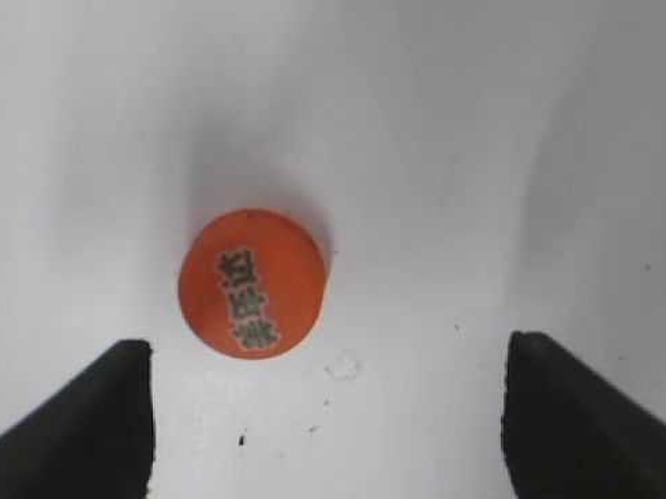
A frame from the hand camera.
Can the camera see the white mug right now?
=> nope
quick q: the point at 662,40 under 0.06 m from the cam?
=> nope
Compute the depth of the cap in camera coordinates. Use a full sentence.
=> The camera sees the cap at a depth of 0.128 m.
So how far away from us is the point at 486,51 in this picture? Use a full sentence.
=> From where the picture was taken, the point at 486,51 is about 0.120 m away.
